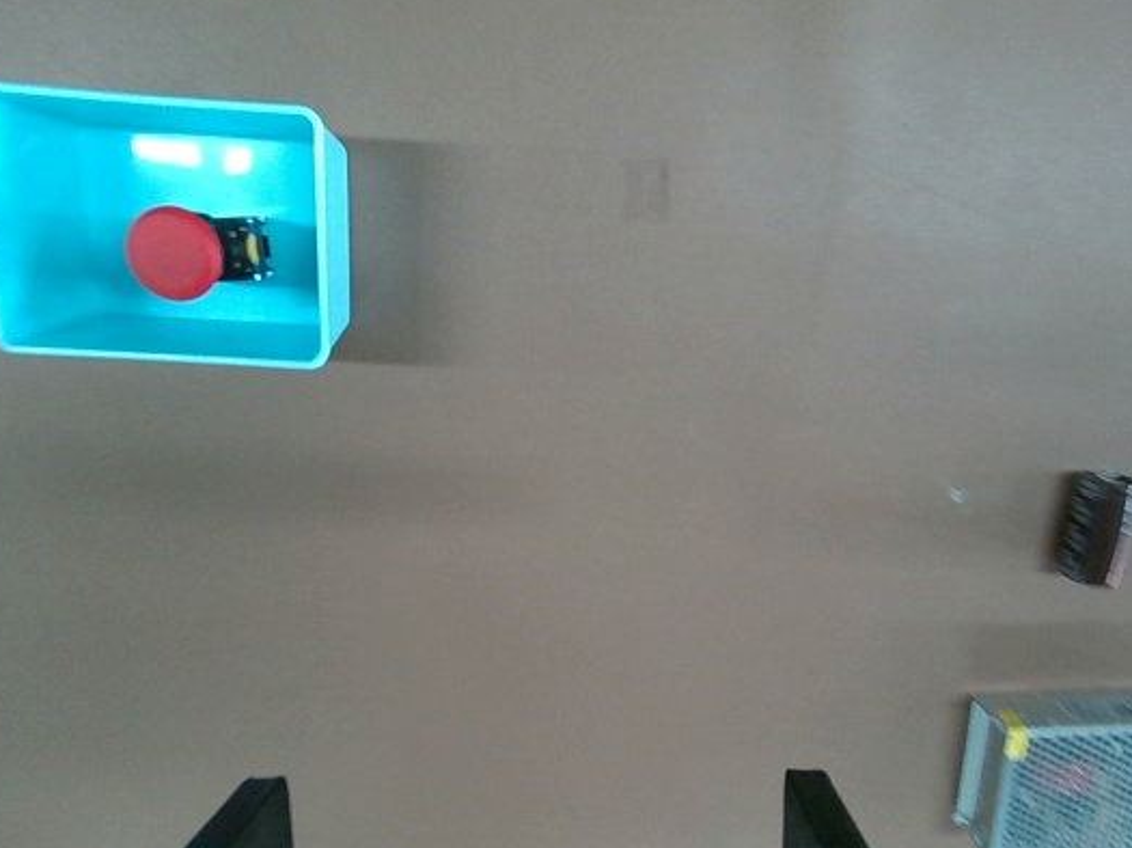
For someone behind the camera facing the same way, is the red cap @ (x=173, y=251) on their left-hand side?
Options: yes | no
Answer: yes
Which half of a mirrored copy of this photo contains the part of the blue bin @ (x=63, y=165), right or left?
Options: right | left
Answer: right
